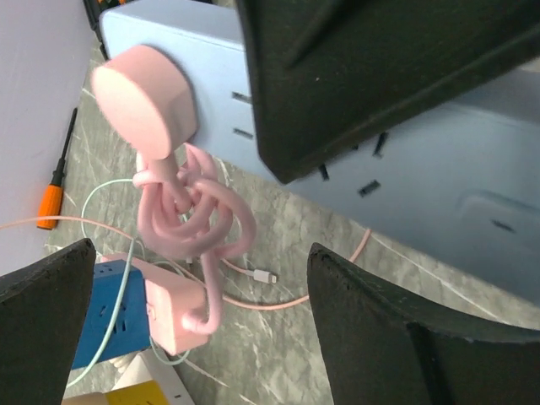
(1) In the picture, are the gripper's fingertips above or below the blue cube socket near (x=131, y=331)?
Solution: above
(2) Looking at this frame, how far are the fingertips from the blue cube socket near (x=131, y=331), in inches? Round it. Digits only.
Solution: 5
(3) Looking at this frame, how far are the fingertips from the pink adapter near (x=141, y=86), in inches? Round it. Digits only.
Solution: 3
